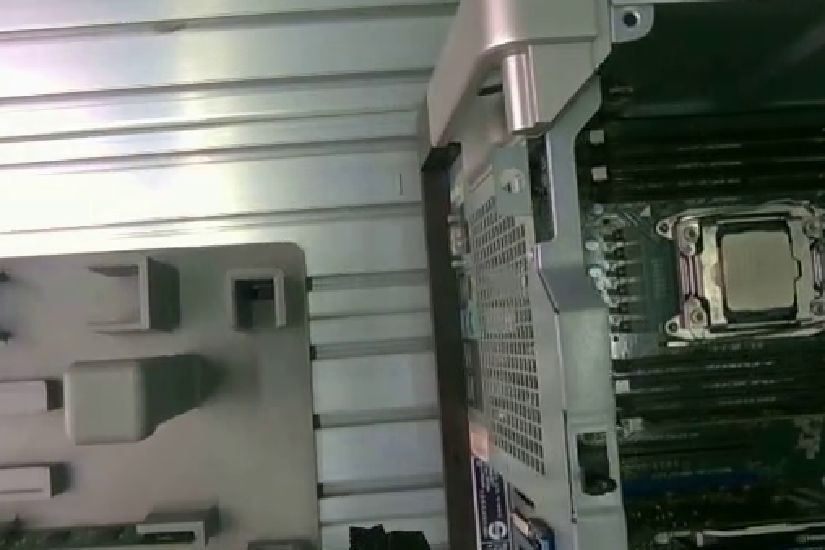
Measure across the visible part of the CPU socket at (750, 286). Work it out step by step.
Real size: about 7.2 cm
Opposite edges: (744, 206), (755, 334)
Size in the image = sqrt((755 - 744)^2 + (334 - 206)^2) = 128 px
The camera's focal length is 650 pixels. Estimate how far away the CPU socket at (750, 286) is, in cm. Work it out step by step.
Distance from the camera = focal length * real size / size in the image = 650 * 7.2 / 128 = 36.6 cm
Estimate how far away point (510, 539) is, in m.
0.352
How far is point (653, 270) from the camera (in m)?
0.359
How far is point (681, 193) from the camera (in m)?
0.360
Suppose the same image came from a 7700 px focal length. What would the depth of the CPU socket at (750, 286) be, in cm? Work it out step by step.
Distance from the camera = focal length * real size / size in the image = 7700 * 7.2 / 128 = 433.1 cm
